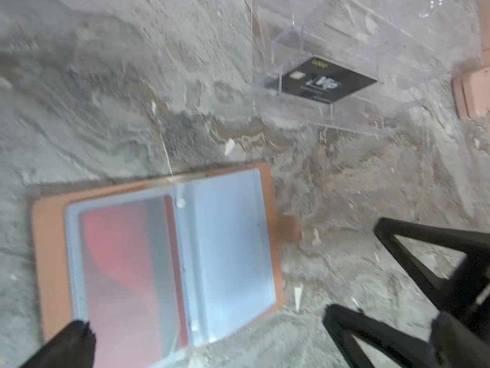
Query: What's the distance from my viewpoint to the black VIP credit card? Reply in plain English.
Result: The estimated depth of the black VIP credit card from the camera is 28.0 centimeters.
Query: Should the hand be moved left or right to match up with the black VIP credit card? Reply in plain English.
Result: In this image, the black VIP credit card sits on the gripper's right.
